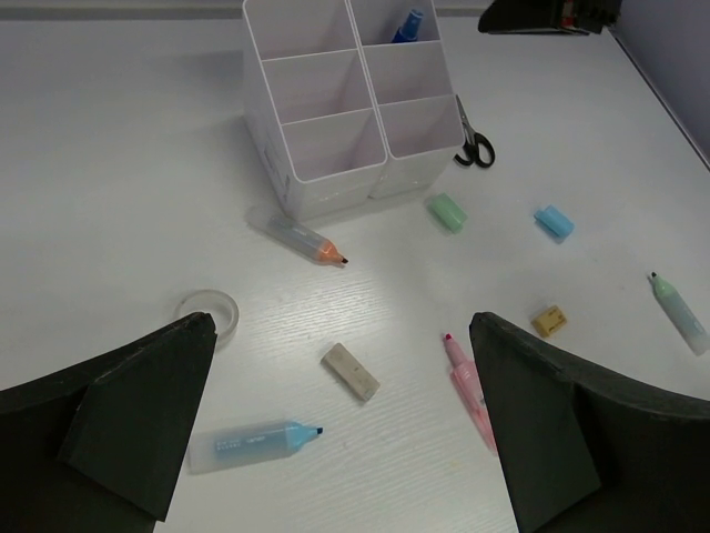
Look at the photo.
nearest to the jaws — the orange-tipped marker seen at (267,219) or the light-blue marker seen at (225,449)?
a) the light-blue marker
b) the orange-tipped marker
a
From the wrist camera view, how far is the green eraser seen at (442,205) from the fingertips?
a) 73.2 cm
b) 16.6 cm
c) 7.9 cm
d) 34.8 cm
d
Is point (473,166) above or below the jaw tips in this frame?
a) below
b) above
b
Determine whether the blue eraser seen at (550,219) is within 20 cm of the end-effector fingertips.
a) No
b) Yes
a
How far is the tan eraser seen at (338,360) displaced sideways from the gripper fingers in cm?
Left by 1.1 cm.
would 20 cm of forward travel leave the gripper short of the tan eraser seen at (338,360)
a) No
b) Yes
a
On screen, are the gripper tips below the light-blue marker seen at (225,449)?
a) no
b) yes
a
